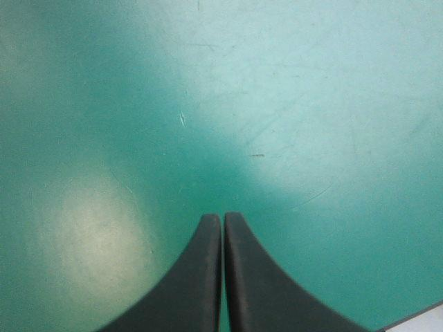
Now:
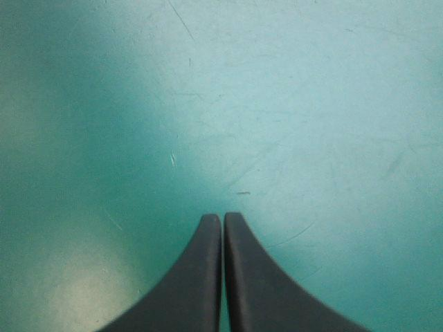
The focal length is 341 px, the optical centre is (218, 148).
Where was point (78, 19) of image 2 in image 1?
out of view
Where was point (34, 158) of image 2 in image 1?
[33, 116]
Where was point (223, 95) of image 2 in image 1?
[237, 47]
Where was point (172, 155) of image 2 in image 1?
[181, 114]
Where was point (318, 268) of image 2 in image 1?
[331, 230]
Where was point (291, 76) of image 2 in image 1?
[313, 24]
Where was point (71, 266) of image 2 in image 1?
[82, 227]
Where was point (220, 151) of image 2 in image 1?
[233, 110]
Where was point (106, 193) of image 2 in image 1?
[113, 154]
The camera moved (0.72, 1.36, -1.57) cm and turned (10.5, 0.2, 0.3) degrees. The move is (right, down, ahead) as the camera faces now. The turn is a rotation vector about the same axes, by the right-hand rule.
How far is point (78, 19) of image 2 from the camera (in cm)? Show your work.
Same point in image 1: out of view, so can't triangulate
Depth: about 24.7 cm
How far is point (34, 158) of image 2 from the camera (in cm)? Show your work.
Same point in image 1: (33, 116)
Lens distortion: small
With the camera's turn undone = (33, 116) rotated by (-10.5, -0.2, -0.3) degrees = (31, 180)
Disparity in y = 180 - 158 = 22 px
Pixels from centre = 180 - 148 = 32 px
Depth = (focal length * move down - pixels from centre * move ahead) / disparity = (341 * 1.36 - 32 * (-1.57)) / 22 = (463.76 - (-50.24)) / 22 = 514 / 22 = 23.4 cm
